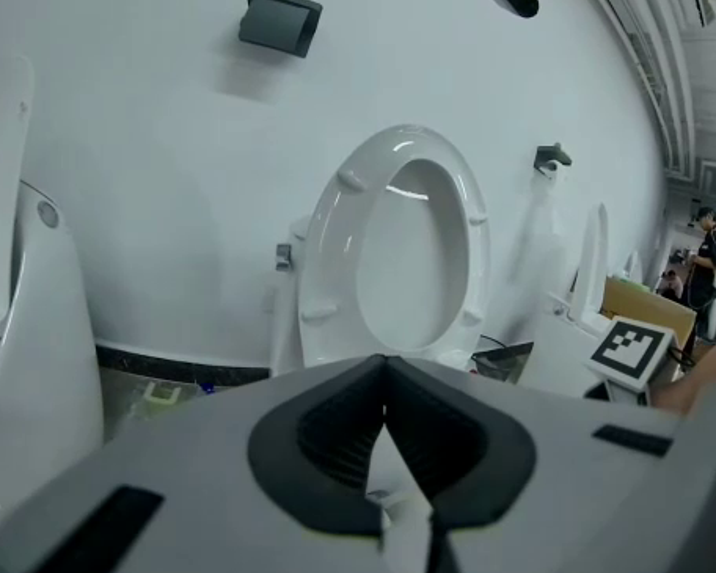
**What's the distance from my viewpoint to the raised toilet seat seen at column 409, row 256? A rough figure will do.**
Looks like 419 millimeters.

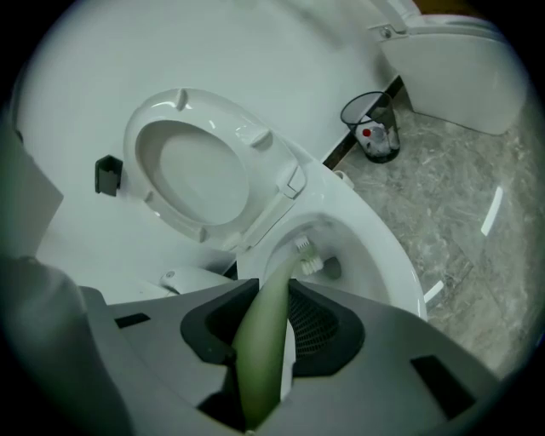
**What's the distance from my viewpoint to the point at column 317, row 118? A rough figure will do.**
Looks like 527 millimeters.

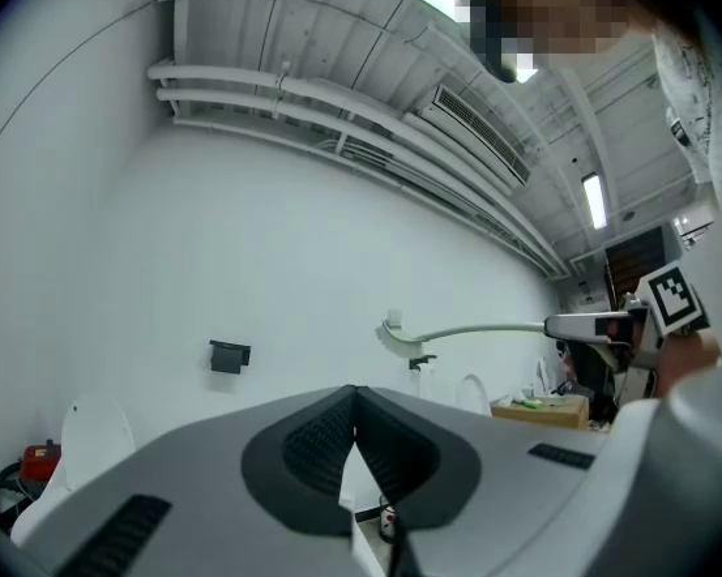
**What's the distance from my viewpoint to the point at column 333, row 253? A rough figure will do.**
Looks like 1211 millimeters.

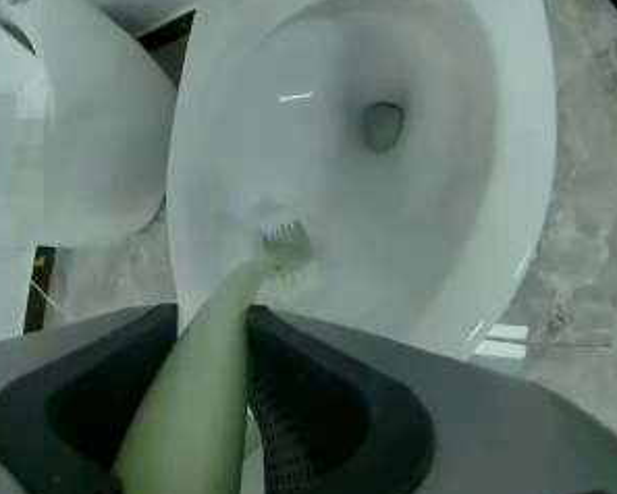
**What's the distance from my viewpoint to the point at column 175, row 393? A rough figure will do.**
Looks like 91 millimeters.

